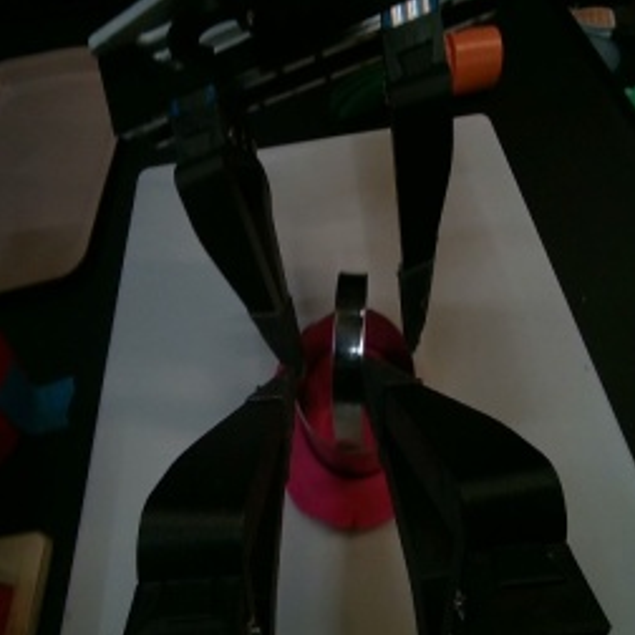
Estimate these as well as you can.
**Question:** Find the distance between pixel 515,112 and the camera.
1: 45.7 centimetres
2: 31.3 centimetres
3: 97.6 centimetres
4: 66.8 centimetres
**Answer:** 2

**Question:** Is distance camera to pixel 369,560 smaller than 10 centimetres?
1: Yes
2: No
**Answer:** 2

**Question:** Could you estimate how far pixel 555,434 is from the camera?
1: 20.4 centimetres
2: 97.2 centimetres
3: 44.5 centimetres
4: 212.3 centimetres
**Answer:** 1

**Question:** Tell me the distance between pixel 99,157 and pixel 515,112.
1: 48.6 centimetres
2: 34.1 centimetres
**Answer:** 2

**Question:** Depth of pixel 611,606 from the viewer?
1: 49.0 centimetres
2: 17.0 centimetres
3: 83.3 centimetres
4: 28.9 centimetres
**Answer:** 2

**Question:** If you stretched a string from pixel 369,560 straight to pixel 91,452, how long would it be?
1: 26.7 centimetres
2: 15.6 centimetres
3: 9.2 centimetres
4: 5.4 centimetres
**Answer:** 2

**Question:** Camera distance of pixel 91,452?
1: 35.9 centimetres
2: 21.8 centimetres
3: 97.4 centimetres
4: 59.1 centimetres
**Answer:** 2

